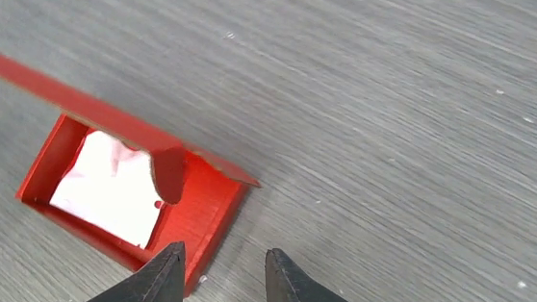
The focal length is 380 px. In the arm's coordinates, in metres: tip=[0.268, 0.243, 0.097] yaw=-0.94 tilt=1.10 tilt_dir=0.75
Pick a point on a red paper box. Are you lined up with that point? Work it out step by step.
Red paper box: at (202, 187)
Where the gripper would land if lowered straight down: (255, 266)
Offset right in the image ≈ -0.032 m
Offset up in the image ≈ 0.049 m
Image right, in the arm's axes = (cos(yaw), sin(yaw)) = (cos(-0.94), sin(-0.94)) = (0.590, -0.808)
Image up, in the arm's axes = (-sin(yaw), cos(yaw)) = (0.808, 0.590)
Move = offset right × image right + offset up × image up = -0.032 × (0.590, -0.808) + 0.049 × (0.808, 0.590) = (0.021, 0.055) m
New position = tip + move = (0.268, 0.243) + (0.021, 0.055) = (0.289, 0.298) m
Length of the move = √(0.021² + 0.055²) = 0.059 m
Lined up (within 0.02 m)? 0.059 ≥ 0.02, so no
